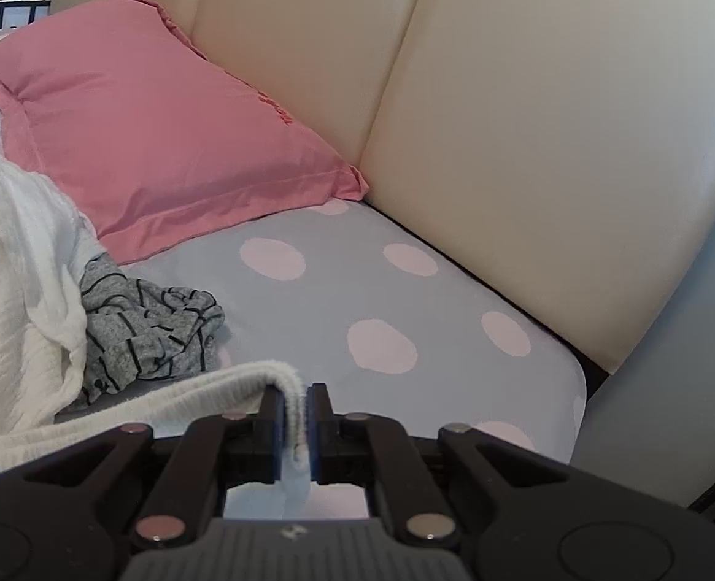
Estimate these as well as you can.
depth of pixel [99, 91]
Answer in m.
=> Approximately 0.492 m
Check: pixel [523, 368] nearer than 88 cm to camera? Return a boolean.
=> True
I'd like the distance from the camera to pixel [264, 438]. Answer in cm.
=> Approximately 9.2 cm
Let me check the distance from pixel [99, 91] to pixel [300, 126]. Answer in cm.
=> Approximately 28.1 cm
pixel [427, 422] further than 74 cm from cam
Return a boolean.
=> False
